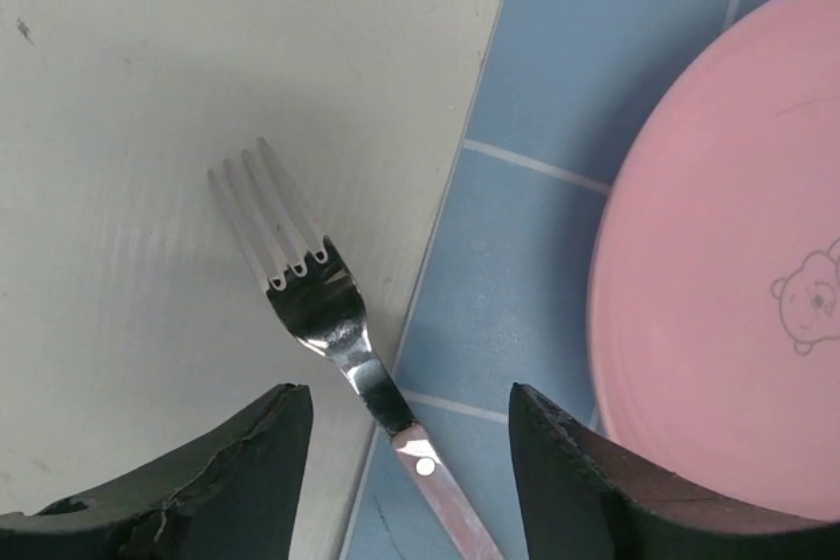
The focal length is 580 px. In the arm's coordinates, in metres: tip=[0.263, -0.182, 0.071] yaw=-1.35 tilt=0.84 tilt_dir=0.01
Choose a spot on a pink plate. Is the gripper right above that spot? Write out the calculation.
Pink plate: at (780, 284)
Spot straight below the gripper: (387, 381)
Error right in the image ≈ 0.139 m
Error up in the image ≈ 0.030 m
Image right, in the arm's axes = (cos(yaw), sin(yaw)) = (cos(-1.35), sin(-1.35)) = (0.219, -0.976)
Image up, in the arm's axes = (-sin(yaw), cos(yaw)) = (0.976, 0.219)
Move = error right · image right + error up · image up = 0.139 · (0.219, -0.976) + 0.030 · (0.976, 0.219) = (0.060, -0.129) m
Target = tip + move = (0.263, -0.182) + (0.060, -0.129) = (0.323, -0.311) m
Length of the move = √(0.060² + (-0.129)²) = 0.142 m
Lined up (within 0.02 m)? 0.142 ≥ 0.02, so no
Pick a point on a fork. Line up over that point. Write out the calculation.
Fork: at (303, 277)
Spot straight below the gripper: (387, 381)
Error right in the image ≈ -0.025 m
Error up in the image ≈ 0.031 m
Image right, in the arm's axes = (cos(yaw), sin(yaw)) = (cos(-1.35), sin(-1.35)) = (0.219, -0.976)
Image up, in the arm's axes = (-sin(yaw), cos(yaw)) = (0.976, 0.219)
Move = error right · image right + error up · image up = -0.025 · (0.219, -0.976) + 0.031 · (0.976, 0.219) = (0.025, 0.031) m
Target = tip + move = (0.263, -0.182) + (0.025, 0.031) = (0.288, -0.151) m
Length of the move = √(0.025² + 0.031²) = 0.040 m
Already lined up (within 0.02 m)? 0.040 ≥ 0.02, so no
